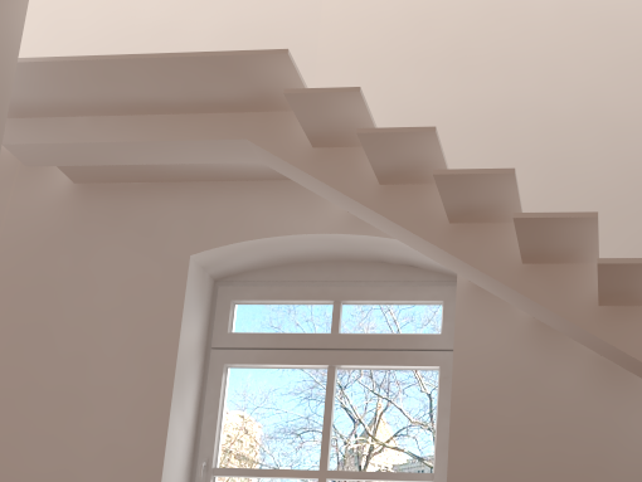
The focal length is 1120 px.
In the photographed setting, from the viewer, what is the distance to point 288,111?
4.87 m

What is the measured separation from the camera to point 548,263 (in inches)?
170

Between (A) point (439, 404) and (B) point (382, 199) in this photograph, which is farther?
(A) point (439, 404)

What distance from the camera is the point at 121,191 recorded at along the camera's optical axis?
5.71m

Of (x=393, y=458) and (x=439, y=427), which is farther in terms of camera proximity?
(x=393, y=458)

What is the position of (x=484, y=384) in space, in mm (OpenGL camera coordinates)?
(720, -634, -4880)

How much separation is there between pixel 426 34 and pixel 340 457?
9.29 feet

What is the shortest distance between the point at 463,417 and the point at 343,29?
83.4 inches

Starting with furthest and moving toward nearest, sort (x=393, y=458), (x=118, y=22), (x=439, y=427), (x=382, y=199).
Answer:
(x=393, y=458)
(x=118, y=22)
(x=439, y=427)
(x=382, y=199)

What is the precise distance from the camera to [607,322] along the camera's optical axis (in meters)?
4.17

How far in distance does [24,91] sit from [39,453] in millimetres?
1648

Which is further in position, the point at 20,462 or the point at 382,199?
the point at 20,462

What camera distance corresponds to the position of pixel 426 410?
706 centimetres

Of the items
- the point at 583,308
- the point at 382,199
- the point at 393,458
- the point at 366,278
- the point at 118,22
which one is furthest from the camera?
the point at 393,458

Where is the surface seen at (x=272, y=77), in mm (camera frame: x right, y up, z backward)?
(-189, 654, -4614)

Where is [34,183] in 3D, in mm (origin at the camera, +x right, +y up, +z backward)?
(-1430, 282, -5852)

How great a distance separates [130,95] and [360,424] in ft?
10.0

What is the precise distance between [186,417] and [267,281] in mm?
810

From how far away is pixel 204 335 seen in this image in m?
5.64

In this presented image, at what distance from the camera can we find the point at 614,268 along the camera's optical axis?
3831 mm

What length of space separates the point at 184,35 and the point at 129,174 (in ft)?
2.77

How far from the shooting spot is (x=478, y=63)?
5507mm

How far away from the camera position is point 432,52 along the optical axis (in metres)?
5.59
